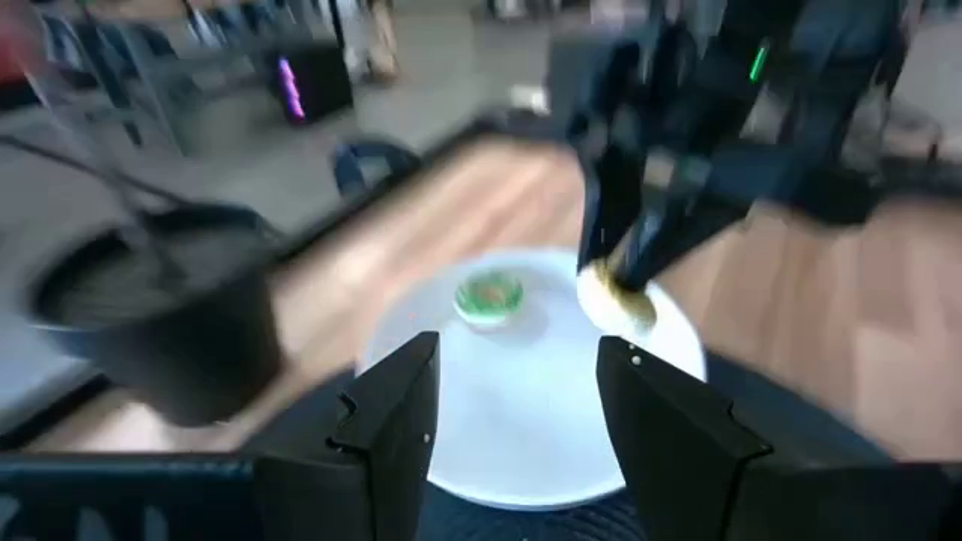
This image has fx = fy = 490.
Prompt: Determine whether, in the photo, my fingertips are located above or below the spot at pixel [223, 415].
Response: above

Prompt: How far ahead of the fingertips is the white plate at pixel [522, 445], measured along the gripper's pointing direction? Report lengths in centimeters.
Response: 11.2 centimeters

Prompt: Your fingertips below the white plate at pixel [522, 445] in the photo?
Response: no

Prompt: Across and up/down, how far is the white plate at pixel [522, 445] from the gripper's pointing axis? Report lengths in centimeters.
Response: right: 0.9 centimeters, down: 11.5 centimeters

